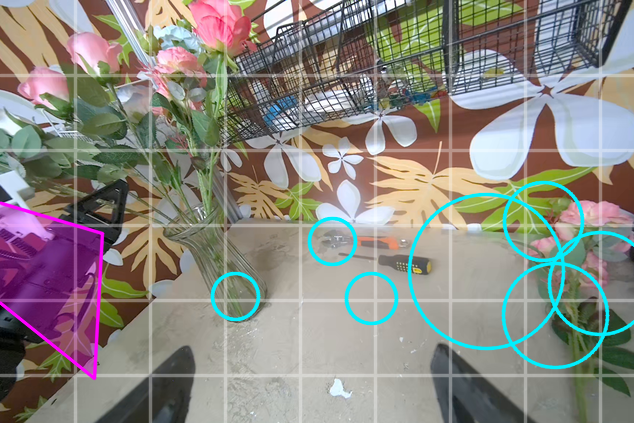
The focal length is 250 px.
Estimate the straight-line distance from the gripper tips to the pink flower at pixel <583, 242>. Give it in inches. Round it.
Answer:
16 inches
